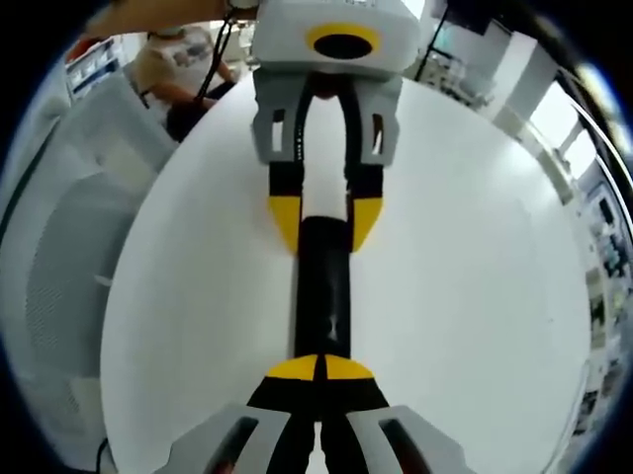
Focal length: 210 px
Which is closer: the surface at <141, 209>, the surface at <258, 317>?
Comparing the surface at <141, 209> with the surface at <258, 317>, the nearer to the camera is the surface at <258, 317>.

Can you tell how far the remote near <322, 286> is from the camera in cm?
Relative to the camera, the remote near <322, 286> sits at a depth of 14.2 cm.

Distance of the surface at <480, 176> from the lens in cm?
Relative to the camera, the surface at <480, 176> sits at a depth of 25.5 cm.

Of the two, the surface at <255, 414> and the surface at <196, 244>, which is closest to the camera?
Comparing the surface at <255, 414> and the surface at <196, 244>, the smaller distance from the camera belongs to the surface at <255, 414>.

